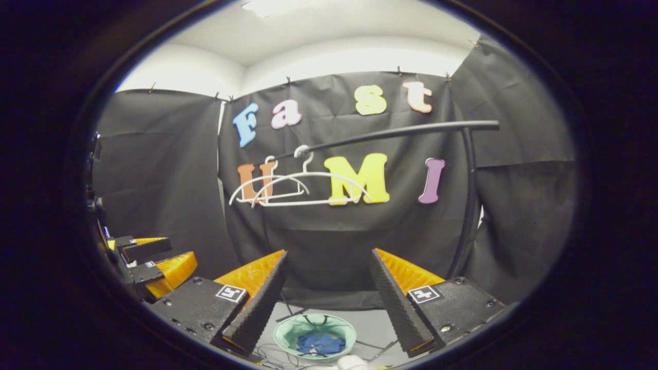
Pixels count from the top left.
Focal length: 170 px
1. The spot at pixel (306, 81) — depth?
about 92.7 cm
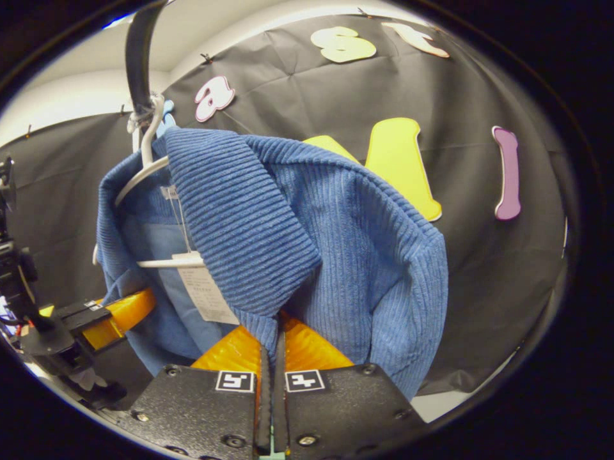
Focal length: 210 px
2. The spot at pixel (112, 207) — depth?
about 13.4 cm
